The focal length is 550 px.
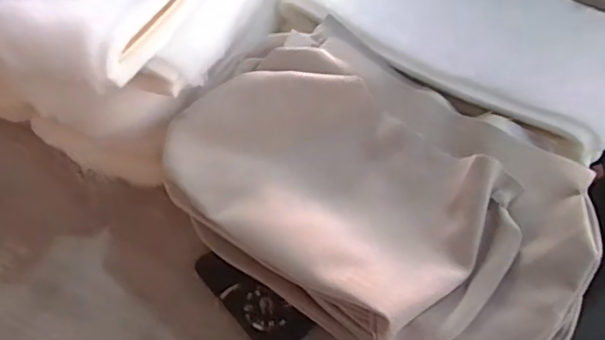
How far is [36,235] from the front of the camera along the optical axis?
76.5cm

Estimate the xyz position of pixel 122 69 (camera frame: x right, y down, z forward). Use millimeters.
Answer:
(-176, -98, 560)

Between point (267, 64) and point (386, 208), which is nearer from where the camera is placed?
point (386, 208)

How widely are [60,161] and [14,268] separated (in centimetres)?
16.4

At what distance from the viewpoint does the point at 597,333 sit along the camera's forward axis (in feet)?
4.289

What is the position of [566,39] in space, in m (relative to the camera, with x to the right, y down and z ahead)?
(0.331, -0.162, 0.677)

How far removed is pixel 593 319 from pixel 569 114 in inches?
34.94

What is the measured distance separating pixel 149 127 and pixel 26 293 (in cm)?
29.2

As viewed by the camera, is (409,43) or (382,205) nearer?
(382,205)

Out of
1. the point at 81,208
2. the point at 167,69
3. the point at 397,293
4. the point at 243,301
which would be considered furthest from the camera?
the point at 81,208

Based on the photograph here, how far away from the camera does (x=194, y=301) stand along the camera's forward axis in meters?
0.700

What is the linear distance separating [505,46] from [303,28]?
0.274 meters

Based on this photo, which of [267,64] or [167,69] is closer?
[167,69]

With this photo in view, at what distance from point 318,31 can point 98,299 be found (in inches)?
17.71

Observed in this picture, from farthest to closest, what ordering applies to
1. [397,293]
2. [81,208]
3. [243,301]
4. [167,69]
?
[81,208] > [243,301] > [167,69] > [397,293]

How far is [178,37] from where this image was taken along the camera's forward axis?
0.600 meters

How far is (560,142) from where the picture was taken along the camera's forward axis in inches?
24.49

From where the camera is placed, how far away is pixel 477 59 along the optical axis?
0.756 metres

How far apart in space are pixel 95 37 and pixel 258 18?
0.277 m

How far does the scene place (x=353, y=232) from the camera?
1.927 ft

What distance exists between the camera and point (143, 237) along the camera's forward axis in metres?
0.751

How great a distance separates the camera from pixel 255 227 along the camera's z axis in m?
0.586

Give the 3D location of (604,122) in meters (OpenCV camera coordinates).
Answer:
(0.356, -0.055, 0.629)
